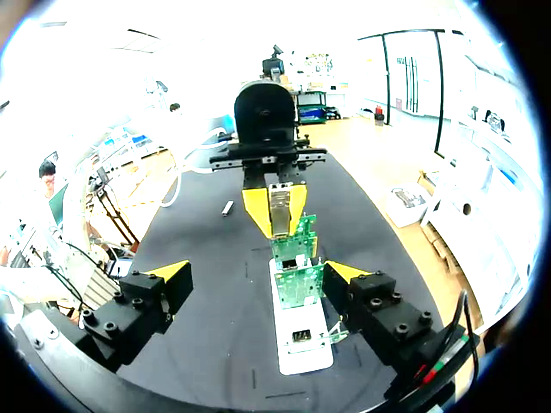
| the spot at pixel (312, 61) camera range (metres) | 2.80 |
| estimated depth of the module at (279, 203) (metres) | 0.13 |
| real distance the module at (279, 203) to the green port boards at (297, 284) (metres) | 0.12 |
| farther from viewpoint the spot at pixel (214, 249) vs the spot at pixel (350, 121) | spot at pixel (350, 121) |
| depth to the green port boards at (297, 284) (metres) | 0.19 |
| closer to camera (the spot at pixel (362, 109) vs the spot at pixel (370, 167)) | spot at pixel (370, 167) |
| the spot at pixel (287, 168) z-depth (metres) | 0.19 |
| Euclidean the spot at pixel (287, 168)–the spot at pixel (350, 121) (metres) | 4.03 |
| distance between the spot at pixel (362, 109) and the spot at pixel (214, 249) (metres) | 4.51 |
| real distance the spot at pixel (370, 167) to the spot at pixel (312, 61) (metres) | 2.62 |
